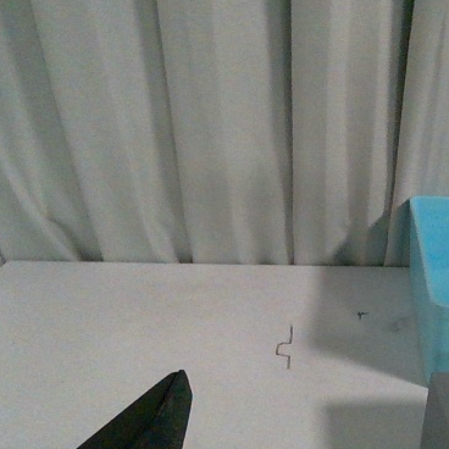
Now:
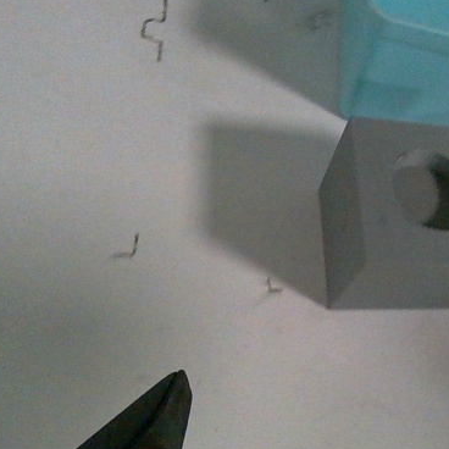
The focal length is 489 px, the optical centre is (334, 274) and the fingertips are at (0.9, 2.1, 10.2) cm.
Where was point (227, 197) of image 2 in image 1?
out of view
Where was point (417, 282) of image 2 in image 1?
out of view
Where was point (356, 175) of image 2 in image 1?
[443, 412]
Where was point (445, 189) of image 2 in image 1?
out of view
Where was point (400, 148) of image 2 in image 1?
out of view
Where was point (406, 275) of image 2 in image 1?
out of view
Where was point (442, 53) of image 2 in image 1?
out of view
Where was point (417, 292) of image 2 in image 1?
out of view
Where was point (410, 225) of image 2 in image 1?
out of view
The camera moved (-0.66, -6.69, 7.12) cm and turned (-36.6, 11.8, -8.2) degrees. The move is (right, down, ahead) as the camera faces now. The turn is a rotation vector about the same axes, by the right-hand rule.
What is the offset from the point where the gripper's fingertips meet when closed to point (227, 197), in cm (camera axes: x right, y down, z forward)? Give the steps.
Same point in image 1: out of view, so can't triangulate
Depth ≈ 32.6 cm
Right of the camera = (x - centre x) × depth / focal length = (227 - 334) × 32.6 / 489 = -7.1 cm
Down from the camera = (y - centre y) × depth / focal length = (197 - 274) × 32.6 / 489 = -5.1 cm
Offset = (right, down, depth) - fingertips = (-7.1, -5.1, 32.6) - (0.9, 2.1, 10.2) = (-8.0, -7.2, 22.4) cm
If I closed now, would that point be between the fingertips? no
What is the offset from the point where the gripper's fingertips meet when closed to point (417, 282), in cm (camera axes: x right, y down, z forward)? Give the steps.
Same point in image 1: out of view, so can't triangulate
Depth ≈ 27.3 cm
Right of the camera = (x - centre x) × depth / focal length = (417 - 334) × 27.3 / 489 = 4.6 cm
Down from the camera = (y - centre y) × depth / focal length = (282 - 274) × 27.3 / 489 = 0.4 cm
Offset = (right, down, depth) - fingertips = (4.6, 0.4, 27.3) - (0.9, 2.1, 10.2) = (3.7, -1.7, 17.1) cm
If I closed now, would that point be between the fingertips? no
